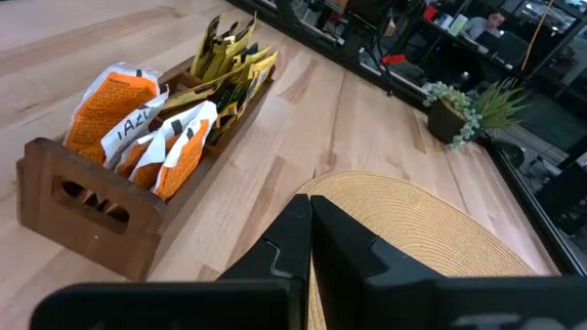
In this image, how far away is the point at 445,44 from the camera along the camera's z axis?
12.630 ft

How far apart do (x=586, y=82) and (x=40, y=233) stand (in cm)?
507.1

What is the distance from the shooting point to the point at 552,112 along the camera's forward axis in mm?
4112

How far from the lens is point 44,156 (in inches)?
6.02

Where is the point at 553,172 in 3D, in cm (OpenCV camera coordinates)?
(278.0, 8.1, 361.4)

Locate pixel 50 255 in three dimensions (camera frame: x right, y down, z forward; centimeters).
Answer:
(-13.2, 4.9, 17.7)

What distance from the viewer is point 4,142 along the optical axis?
0.694 feet

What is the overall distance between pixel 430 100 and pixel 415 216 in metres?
0.35

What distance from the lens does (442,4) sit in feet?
12.32

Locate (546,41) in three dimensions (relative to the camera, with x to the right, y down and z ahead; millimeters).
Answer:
(2953, -1442, 3900)

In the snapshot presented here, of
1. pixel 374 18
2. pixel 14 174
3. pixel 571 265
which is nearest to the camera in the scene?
pixel 14 174

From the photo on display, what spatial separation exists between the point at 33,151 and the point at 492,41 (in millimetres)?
4514

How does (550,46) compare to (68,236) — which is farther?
(550,46)

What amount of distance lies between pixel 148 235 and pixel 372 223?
8.90 inches

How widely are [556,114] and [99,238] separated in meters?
5.16

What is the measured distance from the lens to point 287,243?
0.236ft

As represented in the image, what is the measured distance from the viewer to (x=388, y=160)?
46.1 centimetres

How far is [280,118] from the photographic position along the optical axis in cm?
40.7

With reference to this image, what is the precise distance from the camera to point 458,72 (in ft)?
12.99

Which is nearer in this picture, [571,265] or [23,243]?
[23,243]

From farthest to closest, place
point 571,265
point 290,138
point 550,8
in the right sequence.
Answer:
point 550,8 → point 571,265 → point 290,138

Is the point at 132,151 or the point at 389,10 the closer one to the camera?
the point at 132,151

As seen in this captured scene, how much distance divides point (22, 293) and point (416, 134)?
56.1 cm
